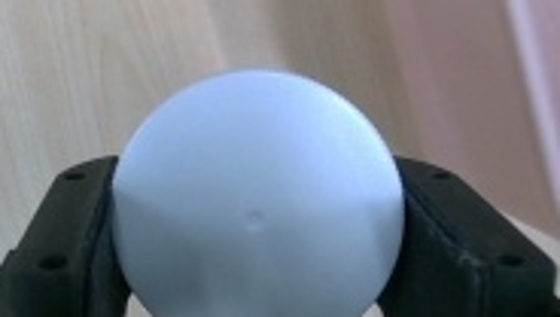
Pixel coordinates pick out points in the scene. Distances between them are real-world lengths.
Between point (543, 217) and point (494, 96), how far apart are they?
0.086ft

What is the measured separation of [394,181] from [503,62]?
4.8cm

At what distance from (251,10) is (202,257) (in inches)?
6.56

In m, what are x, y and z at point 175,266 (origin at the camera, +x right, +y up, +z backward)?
(-0.015, -0.015, -0.089)

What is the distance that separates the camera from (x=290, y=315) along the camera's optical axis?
0.091m

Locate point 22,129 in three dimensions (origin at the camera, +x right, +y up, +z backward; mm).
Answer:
(-99, 11, -244)

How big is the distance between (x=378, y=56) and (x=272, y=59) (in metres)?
0.038

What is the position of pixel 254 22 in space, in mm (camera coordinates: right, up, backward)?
(-10, 49, -242)

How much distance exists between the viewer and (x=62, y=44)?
242 mm

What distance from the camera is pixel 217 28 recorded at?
0.242m

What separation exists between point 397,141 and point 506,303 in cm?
17.2

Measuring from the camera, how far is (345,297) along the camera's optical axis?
0.092 meters

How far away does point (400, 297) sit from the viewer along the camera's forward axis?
0.316 feet

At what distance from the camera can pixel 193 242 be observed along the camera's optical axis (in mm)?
89

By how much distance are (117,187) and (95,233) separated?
0.41 inches

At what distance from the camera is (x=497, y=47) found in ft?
0.427

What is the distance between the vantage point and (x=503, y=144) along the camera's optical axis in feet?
0.491

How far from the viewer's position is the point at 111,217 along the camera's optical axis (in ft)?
0.296
